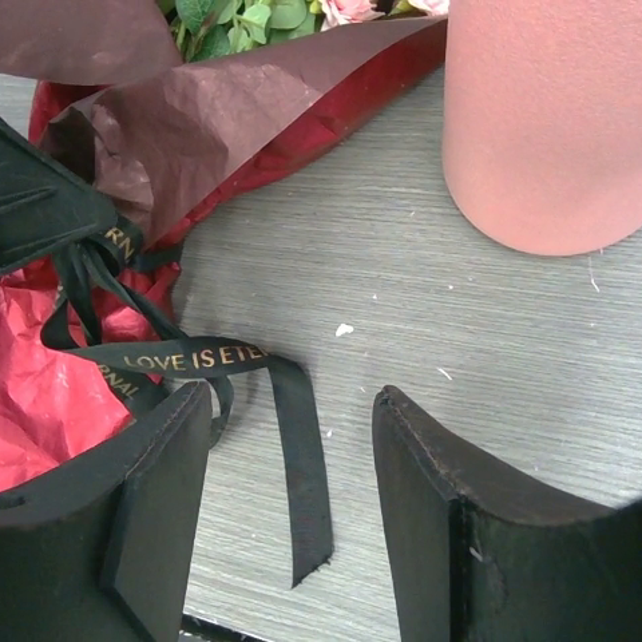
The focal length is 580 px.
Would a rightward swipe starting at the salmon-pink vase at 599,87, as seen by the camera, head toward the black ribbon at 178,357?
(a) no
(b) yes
a
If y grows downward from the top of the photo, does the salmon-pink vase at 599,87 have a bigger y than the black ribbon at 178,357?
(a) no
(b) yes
a
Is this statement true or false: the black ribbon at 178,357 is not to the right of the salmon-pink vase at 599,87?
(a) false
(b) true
b
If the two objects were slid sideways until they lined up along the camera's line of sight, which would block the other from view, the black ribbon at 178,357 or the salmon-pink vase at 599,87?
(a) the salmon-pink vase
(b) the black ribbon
a
